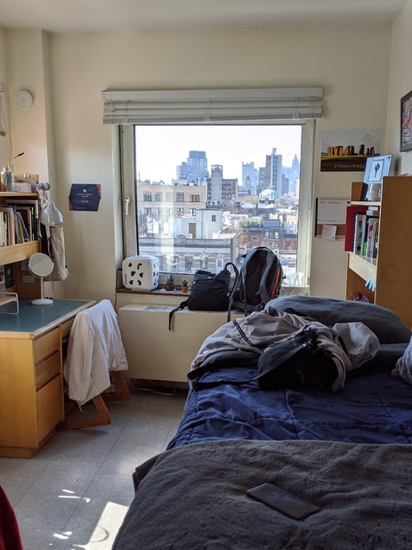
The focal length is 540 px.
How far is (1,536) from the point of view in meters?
1.71

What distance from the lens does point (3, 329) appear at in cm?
293

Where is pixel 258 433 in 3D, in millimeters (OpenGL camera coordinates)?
(138, -418, -1405)

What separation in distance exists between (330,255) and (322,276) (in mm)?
152

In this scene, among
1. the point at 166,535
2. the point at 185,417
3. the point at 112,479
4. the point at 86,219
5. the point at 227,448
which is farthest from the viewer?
the point at 86,219

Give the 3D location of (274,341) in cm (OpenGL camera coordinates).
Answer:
(27, -26, -210)

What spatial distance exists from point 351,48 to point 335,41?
0.11 meters

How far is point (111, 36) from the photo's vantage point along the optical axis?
3.81 metres

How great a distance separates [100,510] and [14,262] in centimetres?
181

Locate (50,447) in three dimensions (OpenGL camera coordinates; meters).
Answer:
(-0.89, -0.99, -3.10)

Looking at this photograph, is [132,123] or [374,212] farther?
[132,123]

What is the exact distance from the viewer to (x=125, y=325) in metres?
3.87

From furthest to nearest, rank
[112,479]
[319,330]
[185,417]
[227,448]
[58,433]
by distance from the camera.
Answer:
1. [58,433]
2. [112,479]
3. [319,330]
4. [185,417]
5. [227,448]

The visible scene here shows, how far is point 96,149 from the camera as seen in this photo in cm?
392

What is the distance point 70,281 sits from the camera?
13.5ft

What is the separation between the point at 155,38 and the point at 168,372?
228 centimetres

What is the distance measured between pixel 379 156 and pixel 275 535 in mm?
2954

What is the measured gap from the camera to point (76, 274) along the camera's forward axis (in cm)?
408

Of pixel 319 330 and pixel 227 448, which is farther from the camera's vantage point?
pixel 319 330

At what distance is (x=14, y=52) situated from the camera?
3.78m

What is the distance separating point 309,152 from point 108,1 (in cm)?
156

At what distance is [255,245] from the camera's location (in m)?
3.97

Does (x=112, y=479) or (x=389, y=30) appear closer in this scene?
(x=112, y=479)
